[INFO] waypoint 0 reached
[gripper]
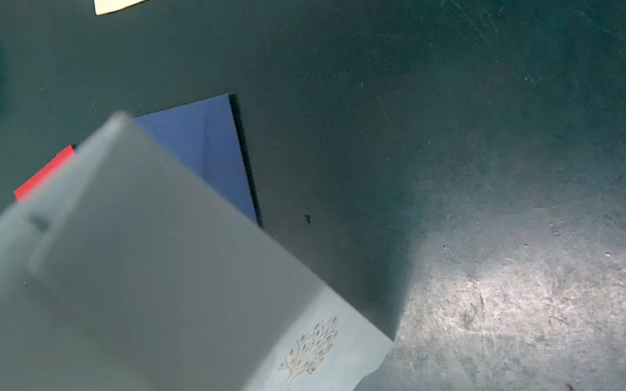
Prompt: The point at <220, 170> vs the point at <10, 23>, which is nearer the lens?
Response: point at <220, 170>

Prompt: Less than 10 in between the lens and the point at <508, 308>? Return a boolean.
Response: True

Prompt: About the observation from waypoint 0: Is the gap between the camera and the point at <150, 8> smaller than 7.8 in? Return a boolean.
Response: False

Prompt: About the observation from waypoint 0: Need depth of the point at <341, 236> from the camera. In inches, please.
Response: 9.3

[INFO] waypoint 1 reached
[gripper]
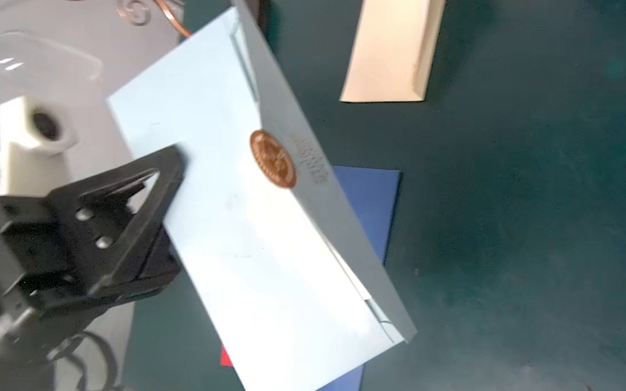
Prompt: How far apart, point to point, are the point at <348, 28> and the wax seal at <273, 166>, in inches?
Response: 11.9

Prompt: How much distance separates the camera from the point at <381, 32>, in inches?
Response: 15.8

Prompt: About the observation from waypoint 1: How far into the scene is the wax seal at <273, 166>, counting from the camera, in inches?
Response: 7.8

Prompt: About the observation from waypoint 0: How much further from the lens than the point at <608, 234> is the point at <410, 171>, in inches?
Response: 1.8

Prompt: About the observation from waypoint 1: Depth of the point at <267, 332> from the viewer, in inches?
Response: 8.6

